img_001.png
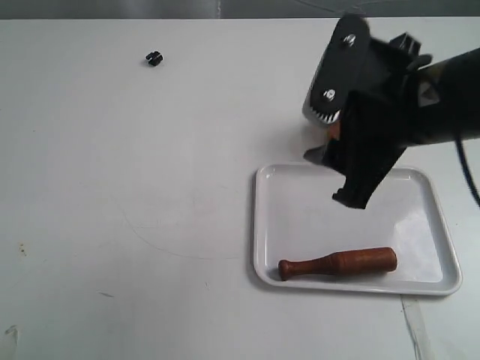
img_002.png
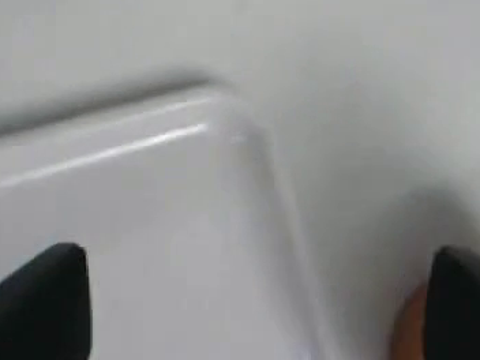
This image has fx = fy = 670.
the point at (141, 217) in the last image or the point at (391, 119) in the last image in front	point at (141, 217) in the last image
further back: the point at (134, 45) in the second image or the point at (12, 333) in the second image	point at (134, 45) in the second image
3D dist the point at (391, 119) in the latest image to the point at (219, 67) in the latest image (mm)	95
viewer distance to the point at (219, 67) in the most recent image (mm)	314
